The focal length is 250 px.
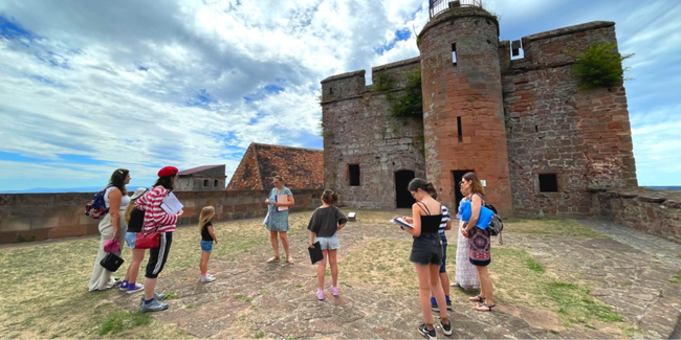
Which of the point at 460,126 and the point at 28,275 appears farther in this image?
the point at 460,126

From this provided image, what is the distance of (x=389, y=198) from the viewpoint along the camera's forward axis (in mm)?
14000

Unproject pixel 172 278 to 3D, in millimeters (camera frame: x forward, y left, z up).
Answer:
(3904, 2634, -1707)

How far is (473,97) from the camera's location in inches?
394

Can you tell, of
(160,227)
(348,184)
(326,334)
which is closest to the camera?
(326,334)

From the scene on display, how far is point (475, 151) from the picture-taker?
32.2 ft

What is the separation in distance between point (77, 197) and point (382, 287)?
8.83 meters

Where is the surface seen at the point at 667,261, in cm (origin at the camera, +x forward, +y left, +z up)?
(457, -601, -167)

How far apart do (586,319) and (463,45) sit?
10.5 m

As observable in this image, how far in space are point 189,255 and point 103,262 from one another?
222 cm

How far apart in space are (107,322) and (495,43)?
14010 mm

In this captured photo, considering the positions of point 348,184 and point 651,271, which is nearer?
point 651,271

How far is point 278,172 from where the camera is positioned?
1939 centimetres

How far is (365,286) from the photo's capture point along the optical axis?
3676mm

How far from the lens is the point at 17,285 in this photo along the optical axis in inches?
142

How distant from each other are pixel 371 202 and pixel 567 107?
9833mm

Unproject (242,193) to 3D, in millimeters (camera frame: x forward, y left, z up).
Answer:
(11086, 4357, -1025)

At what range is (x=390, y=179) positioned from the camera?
1406 centimetres

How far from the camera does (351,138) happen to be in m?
15.3

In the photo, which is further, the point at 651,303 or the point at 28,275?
the point at 28,275

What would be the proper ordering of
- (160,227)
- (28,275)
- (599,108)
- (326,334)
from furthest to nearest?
1. (599,108)
2. (28,275)
3. (160,227)
4. (326,334)

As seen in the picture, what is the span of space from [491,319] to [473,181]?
1.55 metres

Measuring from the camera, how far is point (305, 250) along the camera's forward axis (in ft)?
18.6
